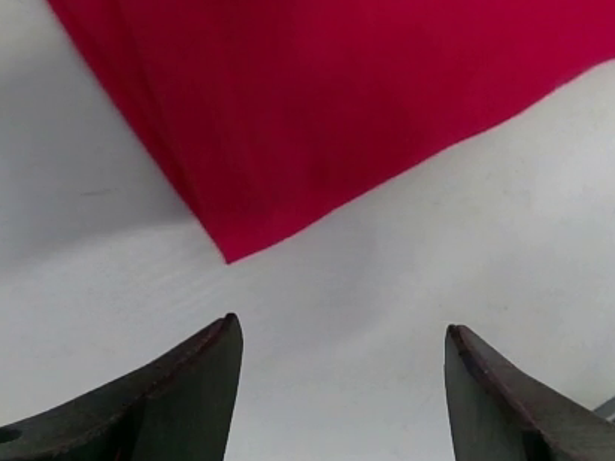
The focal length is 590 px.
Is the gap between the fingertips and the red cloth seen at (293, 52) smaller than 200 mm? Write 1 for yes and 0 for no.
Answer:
1
